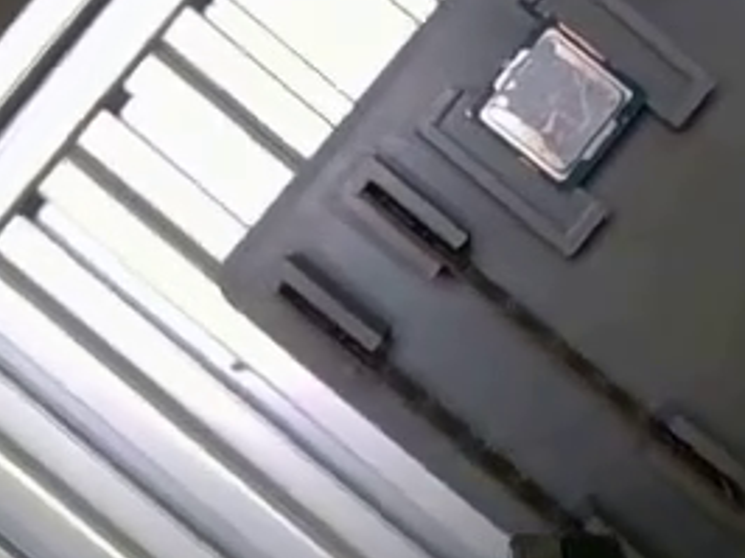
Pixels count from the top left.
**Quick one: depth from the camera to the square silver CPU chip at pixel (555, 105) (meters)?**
0.307 meters

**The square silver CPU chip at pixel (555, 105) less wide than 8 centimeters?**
yep

